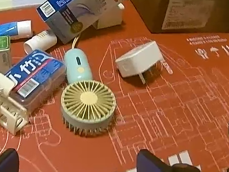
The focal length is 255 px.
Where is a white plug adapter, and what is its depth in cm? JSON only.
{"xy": [140, 62], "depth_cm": 32.5}
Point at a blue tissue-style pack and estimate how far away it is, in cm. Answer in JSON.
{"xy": [35, 76], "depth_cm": 31.1}
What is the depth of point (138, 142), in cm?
29.7
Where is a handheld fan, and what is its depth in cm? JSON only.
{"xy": [87, 103], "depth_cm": 28.5}
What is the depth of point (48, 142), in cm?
28.8
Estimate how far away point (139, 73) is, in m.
0.351
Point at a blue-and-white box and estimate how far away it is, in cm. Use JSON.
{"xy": [82, 4], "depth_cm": 35.5}
